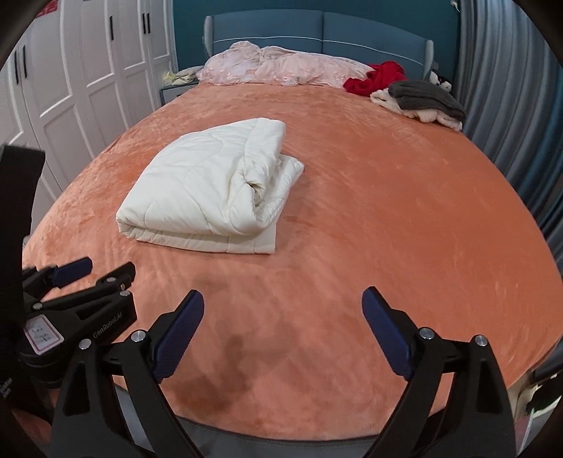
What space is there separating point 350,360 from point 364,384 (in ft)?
0.114

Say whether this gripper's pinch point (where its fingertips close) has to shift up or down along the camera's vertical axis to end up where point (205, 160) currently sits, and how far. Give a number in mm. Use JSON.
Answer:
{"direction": "up", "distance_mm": 132}

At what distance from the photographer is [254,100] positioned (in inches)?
32.09

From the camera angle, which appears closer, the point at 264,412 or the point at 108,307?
the point at 108,307

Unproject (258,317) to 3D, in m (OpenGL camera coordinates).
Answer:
(-0.027, -0.106, -0.244)

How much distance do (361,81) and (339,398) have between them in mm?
1411

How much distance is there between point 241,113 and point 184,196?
59.2 cm

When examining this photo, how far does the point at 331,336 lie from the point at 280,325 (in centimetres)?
6.2

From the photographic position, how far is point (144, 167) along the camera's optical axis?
46.6cm

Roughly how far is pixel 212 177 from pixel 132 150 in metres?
0.508

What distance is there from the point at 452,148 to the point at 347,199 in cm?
69.8

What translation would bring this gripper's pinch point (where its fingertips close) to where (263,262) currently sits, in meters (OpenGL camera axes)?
(-0.026, -0.010, -0.168)

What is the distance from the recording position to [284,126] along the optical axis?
0.381 meters

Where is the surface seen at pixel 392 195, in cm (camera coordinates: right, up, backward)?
(23.1, 7.0, -40.2)

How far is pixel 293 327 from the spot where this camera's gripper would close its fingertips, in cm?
13.4

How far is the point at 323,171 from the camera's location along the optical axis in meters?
0.447

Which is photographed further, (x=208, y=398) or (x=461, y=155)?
(x=461, y=155)

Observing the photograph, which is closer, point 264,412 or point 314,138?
point 264,412

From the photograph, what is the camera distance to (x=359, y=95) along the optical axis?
39.75 inches

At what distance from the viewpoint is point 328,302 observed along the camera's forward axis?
0.258 metres

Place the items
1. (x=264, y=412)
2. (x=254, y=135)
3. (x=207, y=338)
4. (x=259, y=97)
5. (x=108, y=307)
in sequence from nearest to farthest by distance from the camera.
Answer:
(x=108, y=307)
(x=264, y=412)
(x=207, y=338)
(x=254, y=135)
(x=259, y=97)

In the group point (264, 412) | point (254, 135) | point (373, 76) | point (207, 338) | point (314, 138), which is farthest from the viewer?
point (373, 76)

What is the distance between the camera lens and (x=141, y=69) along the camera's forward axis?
109.5 centimetres

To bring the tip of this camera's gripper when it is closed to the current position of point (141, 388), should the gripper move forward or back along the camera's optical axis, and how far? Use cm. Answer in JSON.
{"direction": "back", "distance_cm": 8.4}

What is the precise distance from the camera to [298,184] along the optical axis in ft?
1.356

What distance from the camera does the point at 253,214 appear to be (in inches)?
8.97

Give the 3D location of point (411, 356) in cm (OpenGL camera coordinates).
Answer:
(5.1, -5.1, -6.3)
